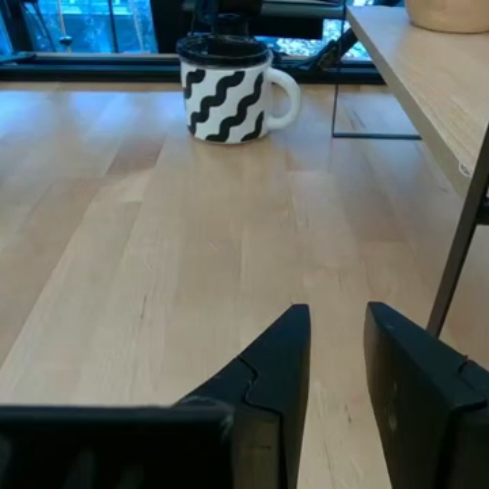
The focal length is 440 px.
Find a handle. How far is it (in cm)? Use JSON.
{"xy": [277, 76], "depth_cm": 50.0}
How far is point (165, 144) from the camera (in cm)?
52.4
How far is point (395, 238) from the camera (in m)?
0.39
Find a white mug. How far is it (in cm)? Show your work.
Location: (230, 75)
Opposite edges: (184, 89), (299, 89)
Apparent size = 299 - 184 = 115 px
Real size: about 13.1 cm
Distance = focal length * real size / apparent size = 440 * 13.1 / 115 = 50.1 cm
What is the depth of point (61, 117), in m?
0.58
